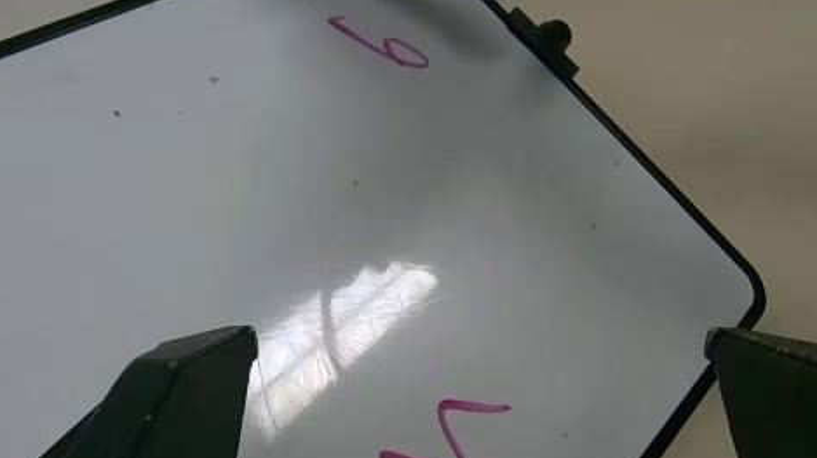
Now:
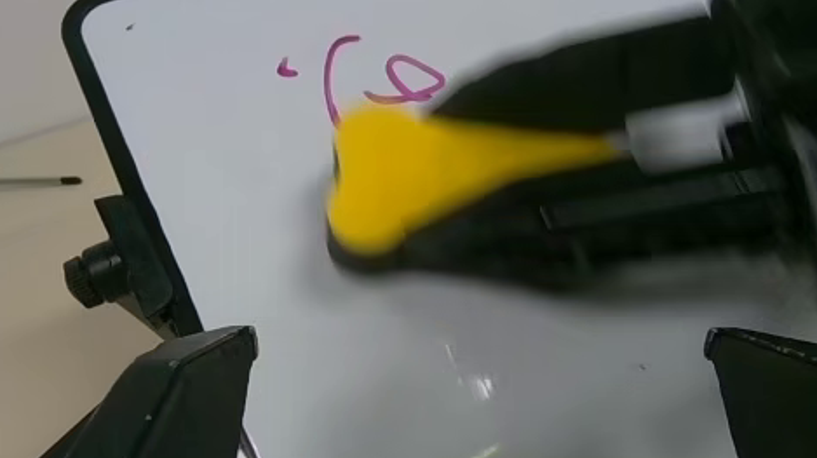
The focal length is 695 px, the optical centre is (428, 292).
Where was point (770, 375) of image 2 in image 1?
on the gripper
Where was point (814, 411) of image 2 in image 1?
on the gripper
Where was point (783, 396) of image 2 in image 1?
on the gripper
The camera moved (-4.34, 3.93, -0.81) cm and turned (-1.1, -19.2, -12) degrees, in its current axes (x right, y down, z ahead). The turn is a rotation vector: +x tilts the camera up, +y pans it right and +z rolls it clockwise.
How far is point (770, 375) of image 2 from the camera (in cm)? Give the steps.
Match in image 1: it moves with the camera, so can't triangulate
Depth ≈ 9.0 cm
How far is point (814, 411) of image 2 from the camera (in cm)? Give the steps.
Match in image 1: it moves with the camera, so can't triangulate
Depth ≈ 7.9 cm
